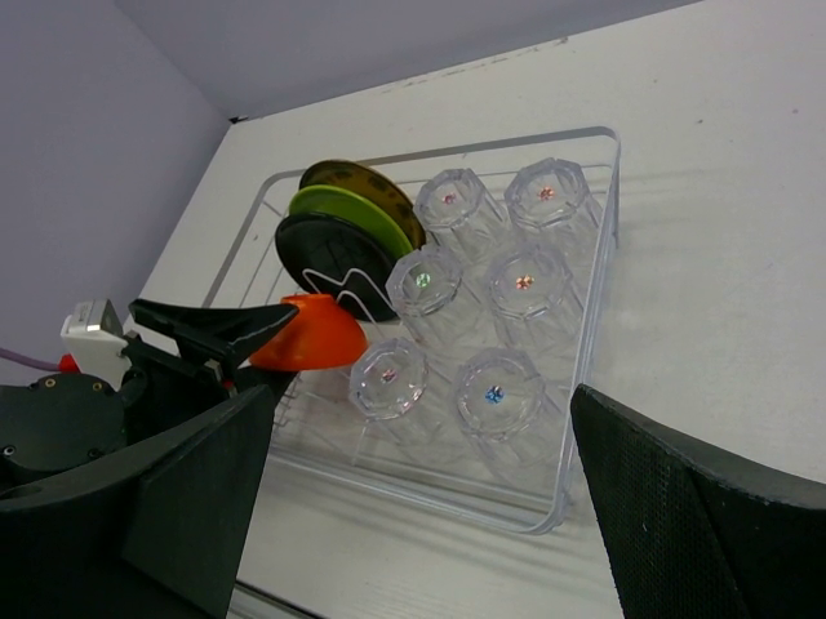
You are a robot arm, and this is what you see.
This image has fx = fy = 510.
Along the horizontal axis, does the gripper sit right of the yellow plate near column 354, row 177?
yes

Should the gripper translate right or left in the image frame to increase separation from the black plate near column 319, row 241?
right

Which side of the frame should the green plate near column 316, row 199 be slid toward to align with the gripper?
right

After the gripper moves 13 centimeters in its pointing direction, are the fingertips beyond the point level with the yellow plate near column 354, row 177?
no

